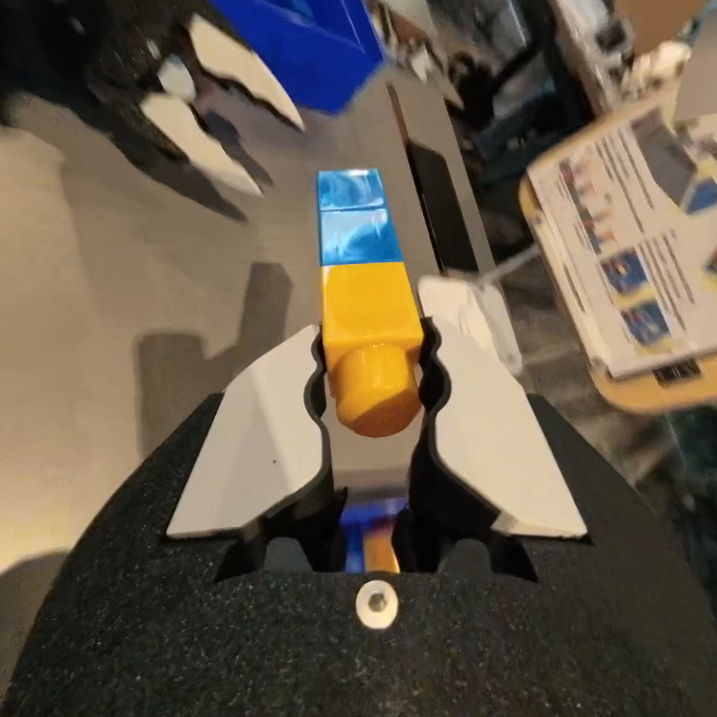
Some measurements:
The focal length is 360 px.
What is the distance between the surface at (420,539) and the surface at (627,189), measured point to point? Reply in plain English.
About 17.3 inches.

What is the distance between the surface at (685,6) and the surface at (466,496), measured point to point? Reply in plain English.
About 86.2 inches.

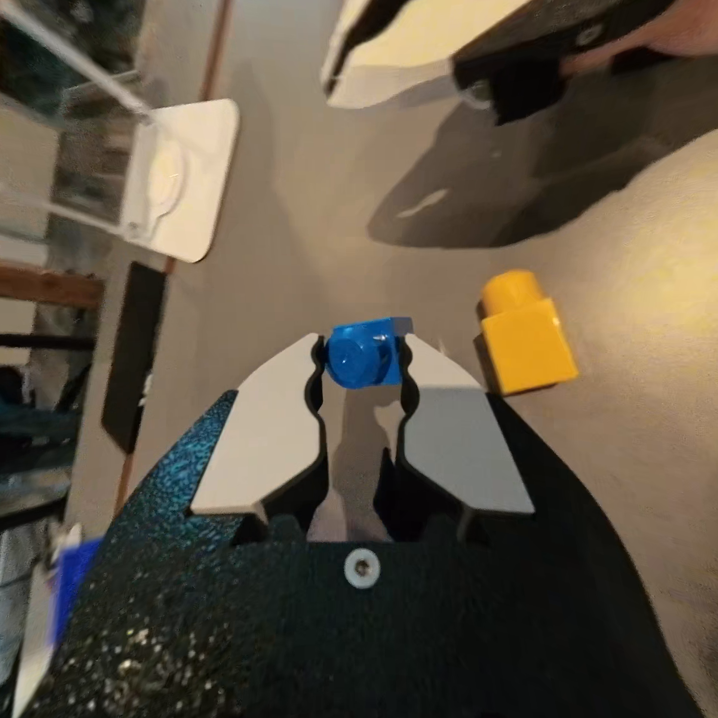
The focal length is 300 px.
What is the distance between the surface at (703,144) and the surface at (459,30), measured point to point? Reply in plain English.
About 5.2 inches.

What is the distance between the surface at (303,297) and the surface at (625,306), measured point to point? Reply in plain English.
About 8.3 inches.

